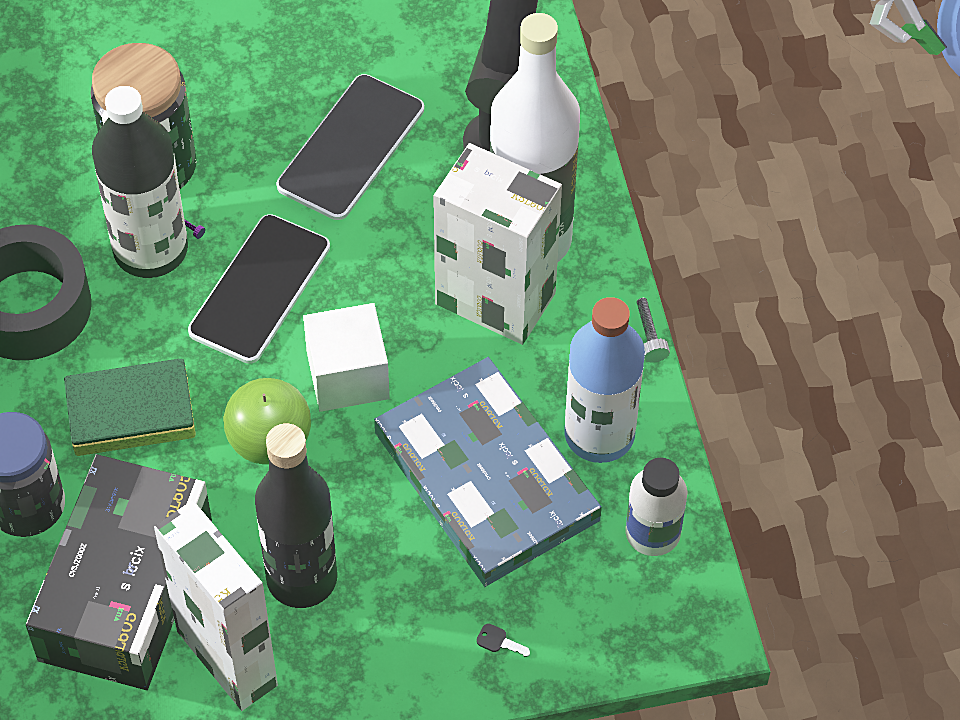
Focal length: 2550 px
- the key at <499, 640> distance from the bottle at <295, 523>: 0.7 ft
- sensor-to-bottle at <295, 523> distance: 6.6 ft
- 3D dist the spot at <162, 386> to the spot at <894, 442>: 4.3 ft
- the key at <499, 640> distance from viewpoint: 6.9 ft
